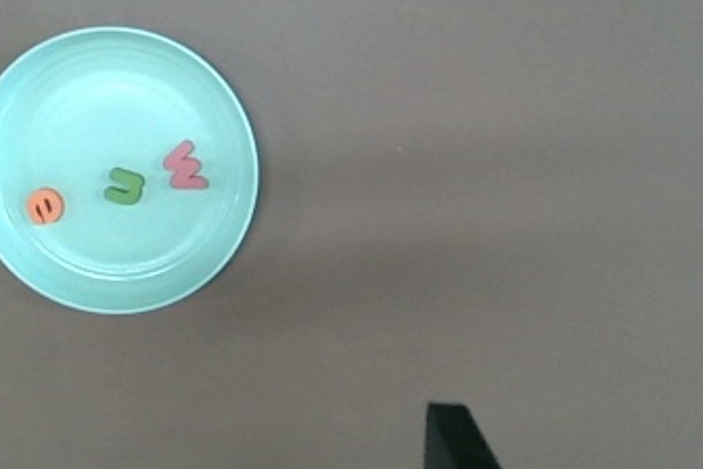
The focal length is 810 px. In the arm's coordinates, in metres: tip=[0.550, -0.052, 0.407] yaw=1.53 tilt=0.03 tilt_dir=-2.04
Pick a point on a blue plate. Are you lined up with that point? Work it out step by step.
Blue plate: pixel (114, 168)
Where the gripper would land: (243, 153)
Error right in the picture ≈ -0.092 m
Error up in the picture ≈ -0.012 m
Picture right, in the arm's axes = (cos(yaw), sin(yaw)) = (cos(1.53), sin(1.53)) = (0.041, 0.999)
Picture up, in the arm's axes = (-sin(yaw), cos(yaw)) = (-0.999, 0.041)
Move = error right × picture right + error up × picture up = -0.092 × (0.041, 0.999) + (-0.012) × (-0.999, 0.041) = (0.008, -0.092) m
Goal = tip + move = (0.550, -0.052) + (0.008, -0.092) = (0.558, -0.144) m
Length of the move = √(0.008² + (-0.092)²) = 0.092 m
Lined up (within 0.02 m)? 0.092 ≥ 0.02, so no
